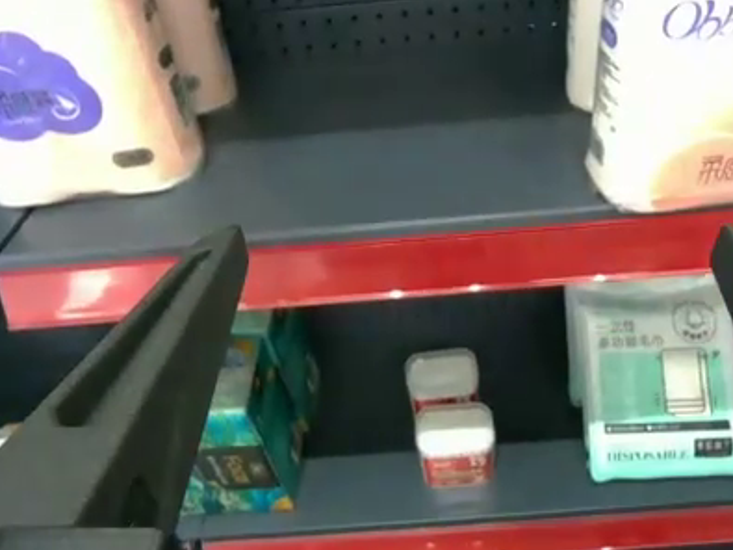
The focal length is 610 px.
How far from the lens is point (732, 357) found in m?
0.629

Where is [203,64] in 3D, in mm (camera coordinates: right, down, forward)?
(-134, -175, 520)

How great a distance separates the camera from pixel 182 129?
17.82 inches

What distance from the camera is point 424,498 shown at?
65.6 centimetres

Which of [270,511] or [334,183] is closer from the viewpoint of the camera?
[334,183]

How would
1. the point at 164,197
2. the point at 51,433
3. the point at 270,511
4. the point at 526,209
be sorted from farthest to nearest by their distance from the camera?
the point at 270,511 → the point at 164,197 → the point at 526,209 → the point at 51,433

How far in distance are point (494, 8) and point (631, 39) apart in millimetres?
289

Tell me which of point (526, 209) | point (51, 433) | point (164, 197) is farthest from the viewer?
point (164, 197)

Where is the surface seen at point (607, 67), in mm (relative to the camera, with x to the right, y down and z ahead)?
(136, -117, 328)

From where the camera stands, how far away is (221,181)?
45.9 centimetres

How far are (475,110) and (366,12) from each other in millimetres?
169

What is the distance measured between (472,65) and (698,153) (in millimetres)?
261

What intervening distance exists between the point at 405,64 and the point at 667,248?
30.9cm

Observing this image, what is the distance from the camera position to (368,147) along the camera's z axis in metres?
0.466

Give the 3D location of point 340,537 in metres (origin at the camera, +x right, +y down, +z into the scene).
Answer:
(-0.025, 0.273, 0.640)

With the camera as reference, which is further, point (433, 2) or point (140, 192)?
point (433, 2)

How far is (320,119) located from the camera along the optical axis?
0.509m

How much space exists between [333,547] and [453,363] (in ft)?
0.758

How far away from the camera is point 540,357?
77.1 centimetres

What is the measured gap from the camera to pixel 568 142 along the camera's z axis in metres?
0.433

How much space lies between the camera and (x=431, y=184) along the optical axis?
16.40 inches

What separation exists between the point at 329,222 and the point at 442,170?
0.093 m
